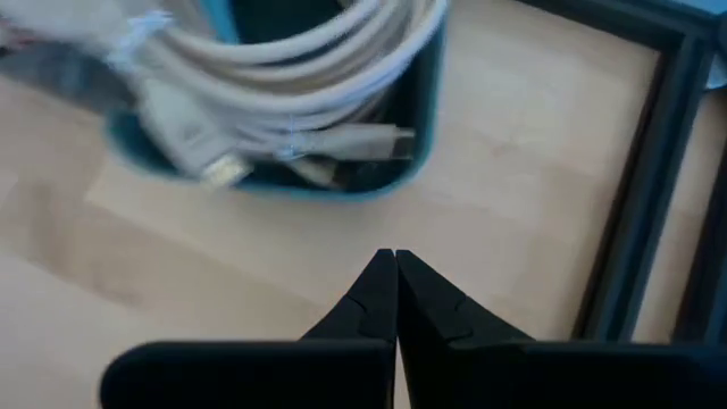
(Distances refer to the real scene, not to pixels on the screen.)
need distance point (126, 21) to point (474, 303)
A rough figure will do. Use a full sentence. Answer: In the real scene, point (126, 21) and point (474, 303) are separated by 136mm, point to point.
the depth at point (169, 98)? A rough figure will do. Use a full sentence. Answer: The camera sees point (169, 98) at a depth of 124mm.
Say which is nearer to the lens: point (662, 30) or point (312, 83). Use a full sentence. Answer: Looking at point (662, 30) and point (312, 83), the camera sits closer to point (312, 83).
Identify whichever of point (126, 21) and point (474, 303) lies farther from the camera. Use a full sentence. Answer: In terms of distance to the camera, between point (126, 21) and point (474, 303) the larger belongs to point (126, 21).
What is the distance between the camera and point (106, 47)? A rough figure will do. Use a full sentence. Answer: Seen from the camera, point (106, 47) lies at a depth of 121mm.
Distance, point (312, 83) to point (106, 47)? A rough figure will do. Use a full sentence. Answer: The segment joining point (312, 83) and point (106, 47) has a length of 69mm.
